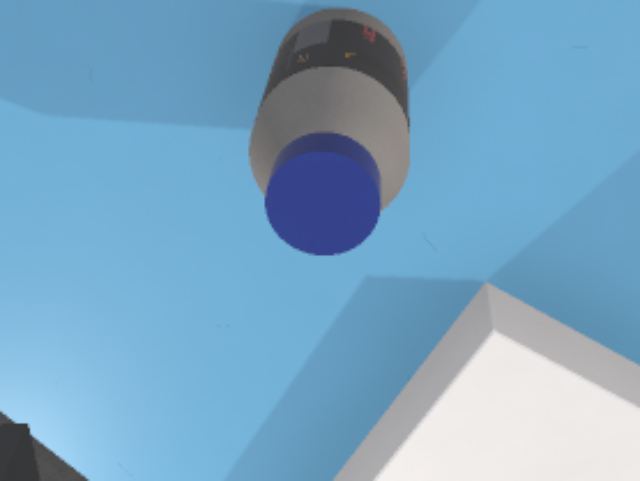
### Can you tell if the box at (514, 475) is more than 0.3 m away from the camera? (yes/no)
Yes

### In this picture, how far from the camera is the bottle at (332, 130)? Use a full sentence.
Measured from the camera, the bottle at (332, 130) is 0.268 m away.

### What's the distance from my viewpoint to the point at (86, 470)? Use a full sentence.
Along the camera's viewing axis, the point at (86, 470) is 0.447 m out.

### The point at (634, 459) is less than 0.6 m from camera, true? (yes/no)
Yes

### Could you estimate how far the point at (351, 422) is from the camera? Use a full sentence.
Seen from the camera, the point at (351, 422) lies at a depth of 0.425 m.

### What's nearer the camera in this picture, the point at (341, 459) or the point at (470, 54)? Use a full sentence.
Between the point at (470, 54) and the point at (341, 459), the nearer to the camera turns out to be the point at (470, 54).

